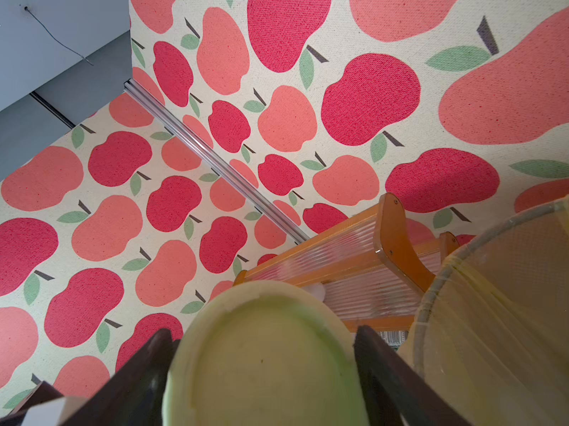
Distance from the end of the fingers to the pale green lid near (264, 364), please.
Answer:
8 mm
